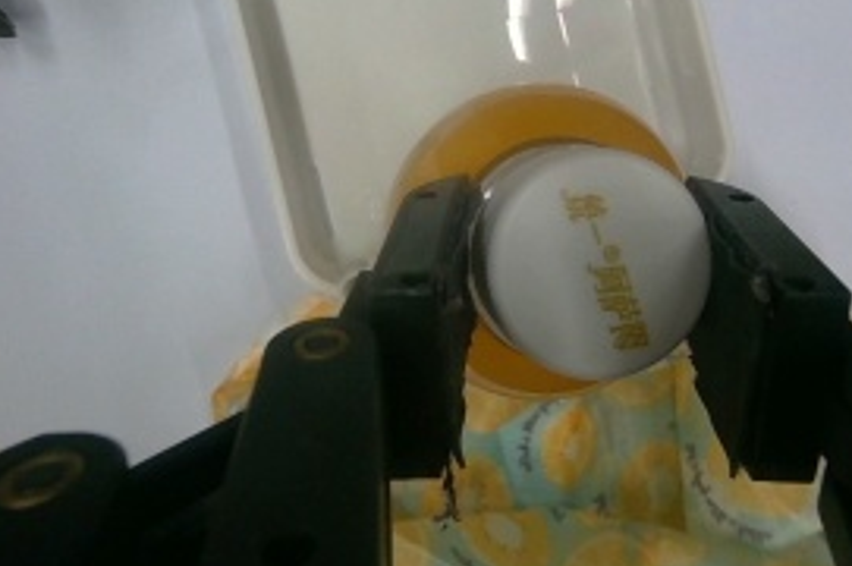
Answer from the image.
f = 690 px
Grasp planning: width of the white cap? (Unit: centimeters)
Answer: Around 3 centimetres.
